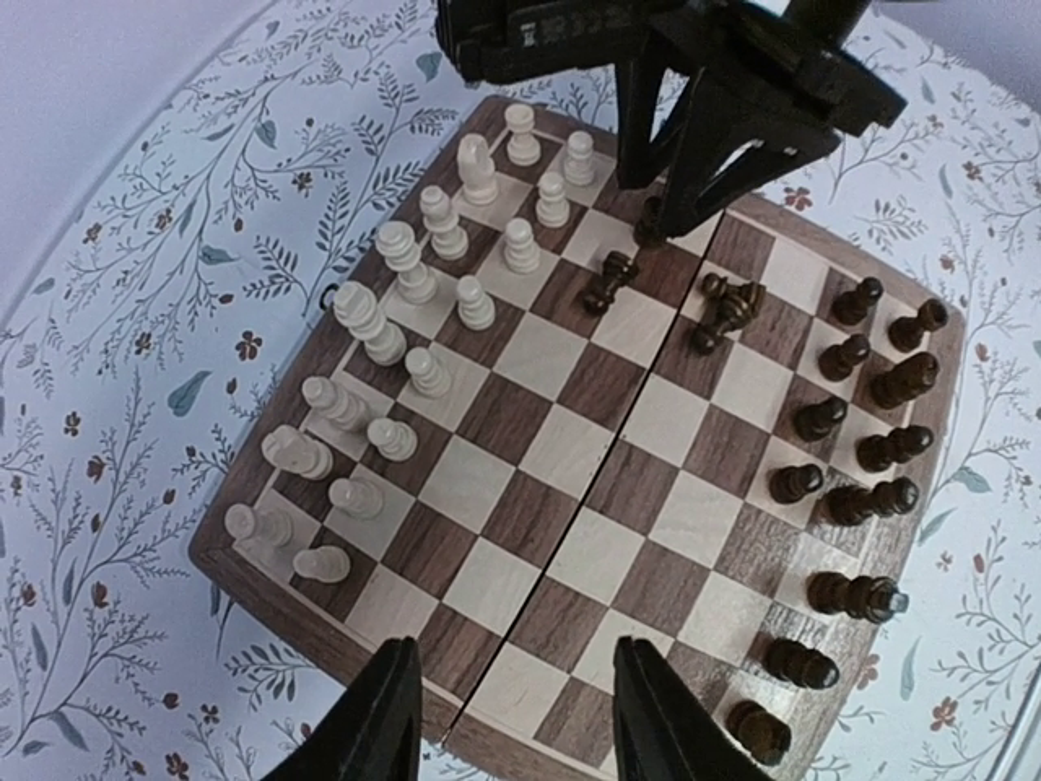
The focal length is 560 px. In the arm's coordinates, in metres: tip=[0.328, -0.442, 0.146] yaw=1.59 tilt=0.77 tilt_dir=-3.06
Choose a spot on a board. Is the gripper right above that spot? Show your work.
Board: pixel (579, 503)
Going straight down, the gripper lands at: (538, 610)
Offset right in the picture ≈ 0.016 m
Offset up in the picture ≈ 0.042 m
Picture right, in the arm's axes = (cos(yaw), sin(yaw)) = (cos(1.59), sin(1.59)) = (-0.019, 1.000)
Picture up, in the arm's axes = (-sin(yaw), cos(yaw)) = (-1.000, -0.019)
Move = offset right × picture right + offset up × picture up = 0.016 × (-0.019, 1.000) + 0.042 × (-1.000, -0.019) = (-0.042, 0.015) m
New position = tip + move = (0.328, -0.442) + (-0.042, 0.015) = (0.286, -0.427) m
Length of the move = √((-0.042)² + 0.015²) = 0.045 m
Lined up (within 0.02 m)? 0.045 ≥ 0.02, so no
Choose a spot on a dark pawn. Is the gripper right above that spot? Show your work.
Dark pawn: pixel (851, 305)
Going straight down, the gripper lands at: (538, 610)
Offset right in the picture ≈ 0.142 m
Offset up in the picture ≈ 0.119 m
Picture right, in the arm's axes = (cos(yaw), sin(yaw)) = (cos(1.59), sin(1.59)) = (-0.019, 1.000)
Picture up, in the arm's axes = (-sin(yaw), cos(yaw)) = (-1.000, -0.019)
Move = offset right × picture right + offset up × picture up = 0.142 × (-0.019, 1.000) + 0.119 × (-1.000, -0.019) = (-0.122, 0.140) m
New position = tip + move = (0.328, -0.442) + (-0.122, 0.140) = (0.206, -0.302) m
Length of the move = √((-0.122)² + 0.140²) = 0.186 m
Lined up (within 0.02 m)? 0.186 ≥ 0.02, so no
